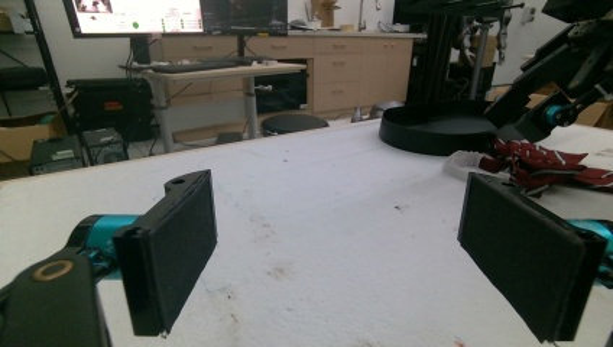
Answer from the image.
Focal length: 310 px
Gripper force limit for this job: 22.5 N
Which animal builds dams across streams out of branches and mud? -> the beaver
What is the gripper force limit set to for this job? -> 22.5 N
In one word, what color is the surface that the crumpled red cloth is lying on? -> white
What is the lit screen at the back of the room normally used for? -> displaying computer output
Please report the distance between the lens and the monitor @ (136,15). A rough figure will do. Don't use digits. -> one hundred thirty-seven centimetres
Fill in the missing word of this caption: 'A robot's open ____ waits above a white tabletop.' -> gripper
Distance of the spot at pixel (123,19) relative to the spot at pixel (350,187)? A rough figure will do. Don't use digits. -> one hundred forty-nine centimetres
